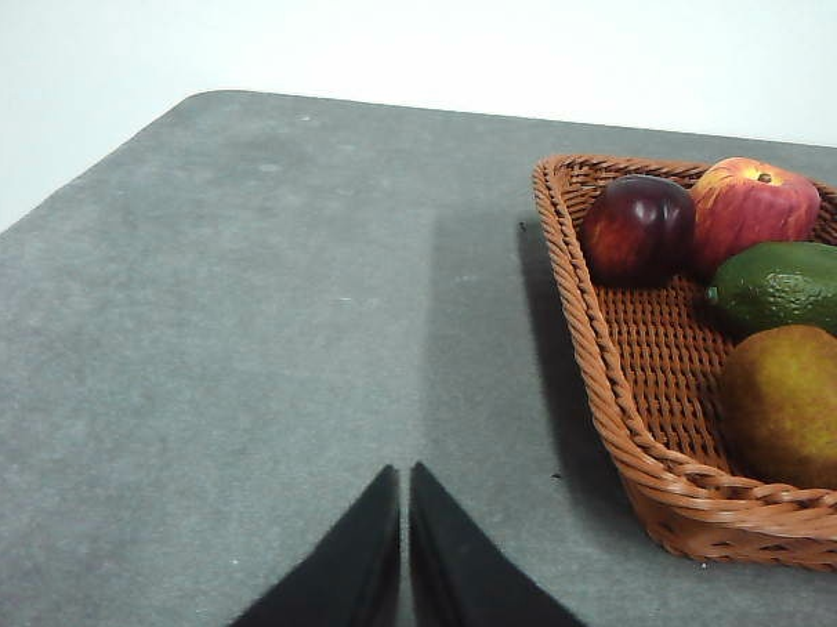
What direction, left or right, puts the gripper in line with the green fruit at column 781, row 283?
Easy: right.

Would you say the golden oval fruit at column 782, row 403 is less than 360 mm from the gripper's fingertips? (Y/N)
Y

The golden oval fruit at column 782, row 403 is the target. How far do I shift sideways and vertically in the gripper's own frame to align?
The gripper should go 149 mm to the right and 44 mm down.

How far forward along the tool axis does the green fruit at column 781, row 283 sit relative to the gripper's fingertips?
Roughly 194 mm ahead of the tips.

